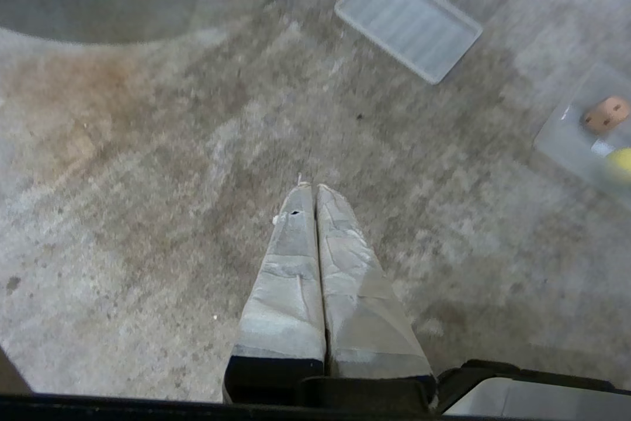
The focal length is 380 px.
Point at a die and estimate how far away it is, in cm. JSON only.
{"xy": [607, 114], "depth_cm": 70.2}
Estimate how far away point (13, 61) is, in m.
0.726
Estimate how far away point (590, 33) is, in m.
0.810
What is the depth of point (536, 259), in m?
0.675
